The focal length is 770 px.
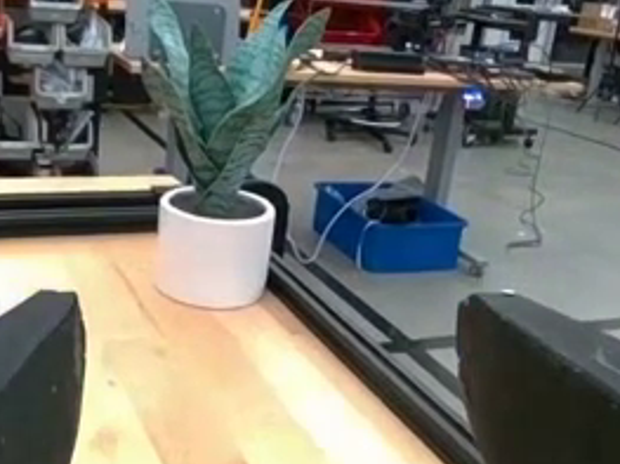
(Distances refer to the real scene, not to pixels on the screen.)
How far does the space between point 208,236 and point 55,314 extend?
1.686 feet

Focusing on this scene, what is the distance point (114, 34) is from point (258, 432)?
7.471 feet

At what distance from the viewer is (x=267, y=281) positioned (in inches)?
26.29

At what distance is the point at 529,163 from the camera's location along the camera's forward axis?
16.811 ft

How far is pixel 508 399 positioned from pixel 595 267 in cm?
364.3

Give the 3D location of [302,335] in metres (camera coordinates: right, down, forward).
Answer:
(-0.008, 0.079, 0.604)

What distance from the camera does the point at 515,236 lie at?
3.750 m

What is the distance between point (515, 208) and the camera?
4.206 m

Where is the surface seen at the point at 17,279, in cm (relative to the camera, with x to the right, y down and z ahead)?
(-24.5, 4.0, 61.5)

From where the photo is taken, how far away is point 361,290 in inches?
117.38

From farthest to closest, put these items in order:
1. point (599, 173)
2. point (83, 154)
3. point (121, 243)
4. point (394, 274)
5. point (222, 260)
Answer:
point (599, 173) > point (394, 274) > point (83, 154) > point (121, 243) > point (222, 260)

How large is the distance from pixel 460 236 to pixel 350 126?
1940mm

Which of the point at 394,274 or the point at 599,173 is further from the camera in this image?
the point at 599,173

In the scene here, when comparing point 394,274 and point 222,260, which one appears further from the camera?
point 394,274

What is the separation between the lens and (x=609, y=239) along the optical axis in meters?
3.921

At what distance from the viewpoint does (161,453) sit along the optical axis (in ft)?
1.444

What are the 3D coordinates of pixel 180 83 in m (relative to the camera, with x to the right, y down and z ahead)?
(-0.101, -0.114, 0.574)

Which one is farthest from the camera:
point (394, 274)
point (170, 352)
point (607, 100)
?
point (607, 100)

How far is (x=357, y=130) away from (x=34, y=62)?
2977 mm

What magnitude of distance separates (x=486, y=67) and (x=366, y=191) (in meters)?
0.755

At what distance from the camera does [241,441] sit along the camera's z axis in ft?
1.529

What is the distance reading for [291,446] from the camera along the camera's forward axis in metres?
0.470

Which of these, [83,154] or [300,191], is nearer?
[83,154]
